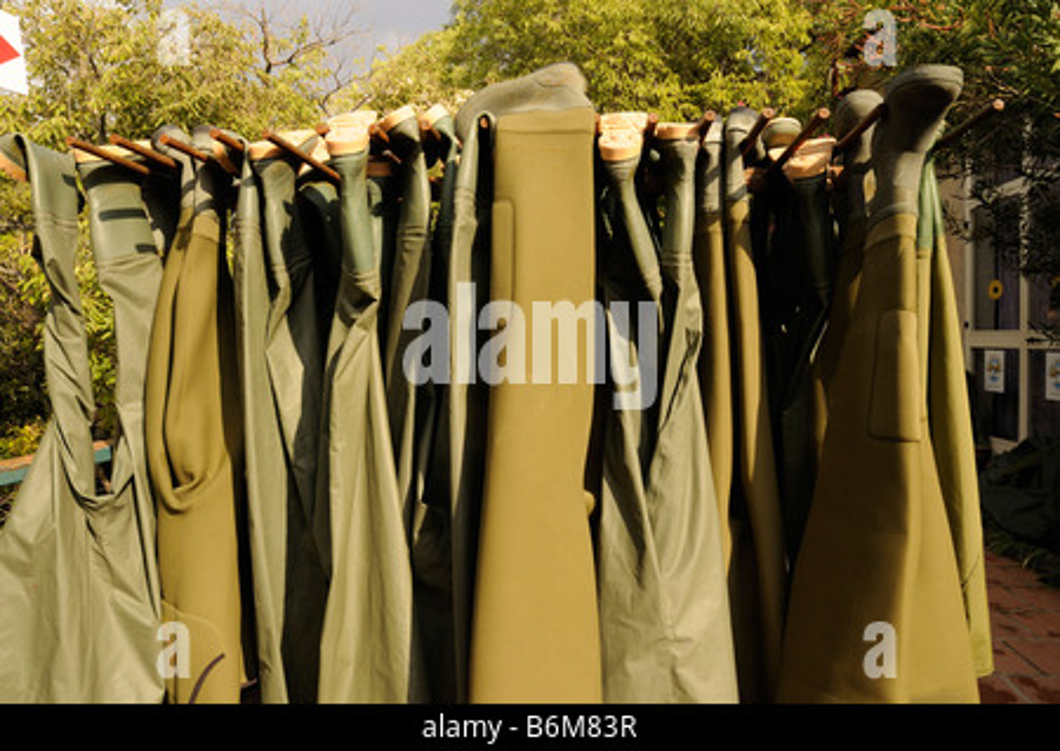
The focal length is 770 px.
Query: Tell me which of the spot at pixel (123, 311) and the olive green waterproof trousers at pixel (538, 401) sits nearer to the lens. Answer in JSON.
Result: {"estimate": "olive green waterproof trousers at pixel (538, 401)"}
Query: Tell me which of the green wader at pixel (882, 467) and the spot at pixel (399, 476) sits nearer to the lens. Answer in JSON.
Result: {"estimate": "green wader at pixel (882, 467)"}
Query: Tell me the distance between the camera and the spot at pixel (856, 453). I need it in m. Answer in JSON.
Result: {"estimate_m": 1.40}
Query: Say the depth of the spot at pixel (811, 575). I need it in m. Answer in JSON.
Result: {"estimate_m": 1.46}
